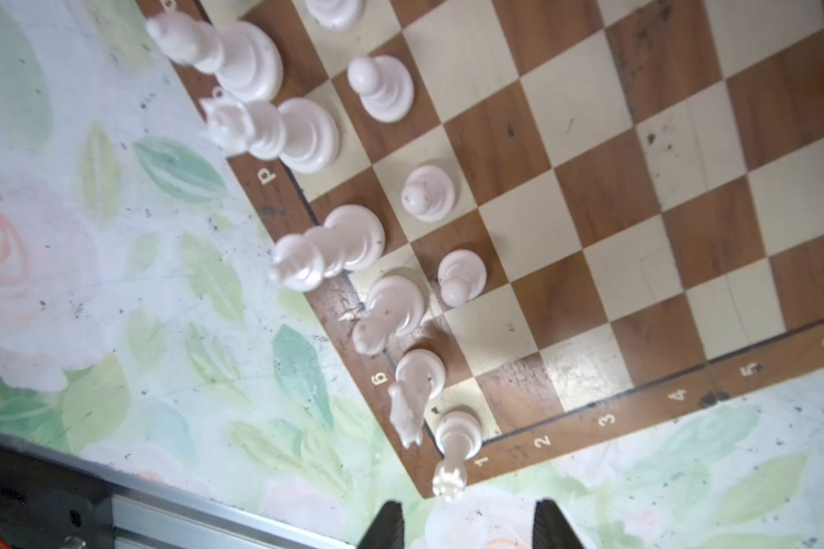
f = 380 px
**In the picture, does the board at column 648, row 134 sit to the left or to the right of the jaws of the gripper?
[1] left [2] right**
[2] right

**In the wrist camera image, does the white pawn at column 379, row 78 need to be moved right or left to be at the board at column 648, row 134?
[1] left [2] right**
[2] right

**Which vertical direction in the frame moves the gripper toward the board at column 648, row 134?
[1] down [2] up**
[2] up

**fingertips past the white pawn after moving the gripper 2.3 centimeters forward?
[1] Yes [2] No**
[2] No

